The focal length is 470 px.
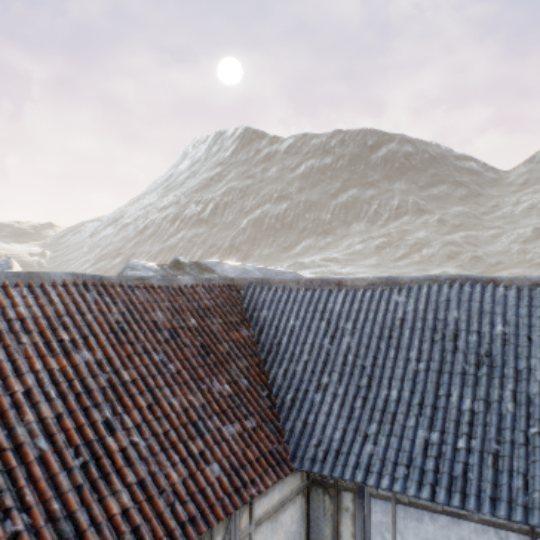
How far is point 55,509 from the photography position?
476 cm

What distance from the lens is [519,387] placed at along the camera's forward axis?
7064 millimetres

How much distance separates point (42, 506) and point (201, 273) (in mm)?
23059

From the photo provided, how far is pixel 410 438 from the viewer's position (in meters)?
7.19

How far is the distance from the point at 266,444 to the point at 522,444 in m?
3.73

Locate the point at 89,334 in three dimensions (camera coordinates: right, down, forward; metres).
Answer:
(-2.63, 0.97, 6.99)

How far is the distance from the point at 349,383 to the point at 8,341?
17.5 ft

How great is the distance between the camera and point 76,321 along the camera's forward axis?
6968 millimetres

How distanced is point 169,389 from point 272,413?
2.11 metres

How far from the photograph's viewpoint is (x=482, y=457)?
21.7ft

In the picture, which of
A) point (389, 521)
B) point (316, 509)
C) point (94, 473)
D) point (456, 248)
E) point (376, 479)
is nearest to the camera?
point (94, 473)

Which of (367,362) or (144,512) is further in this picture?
(367,362)

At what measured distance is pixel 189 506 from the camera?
5.78 m

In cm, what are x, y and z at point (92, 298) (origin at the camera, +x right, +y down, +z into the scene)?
(-281, 48, 760)

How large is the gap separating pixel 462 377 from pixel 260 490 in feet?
11.7

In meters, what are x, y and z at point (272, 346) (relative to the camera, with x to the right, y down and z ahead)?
(0.06, 1.58, 9.66)

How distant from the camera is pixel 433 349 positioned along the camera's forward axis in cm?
807

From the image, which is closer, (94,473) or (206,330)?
(94,473)

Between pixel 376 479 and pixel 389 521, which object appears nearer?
pixel 376 479

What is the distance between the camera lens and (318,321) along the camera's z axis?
9.51 meters

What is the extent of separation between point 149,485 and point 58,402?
1.47 m

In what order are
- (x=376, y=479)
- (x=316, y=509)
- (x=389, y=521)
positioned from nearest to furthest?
(x=376, y=479) → (x=389, y=521) → (x=316, y=509)

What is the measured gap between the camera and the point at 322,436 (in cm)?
782
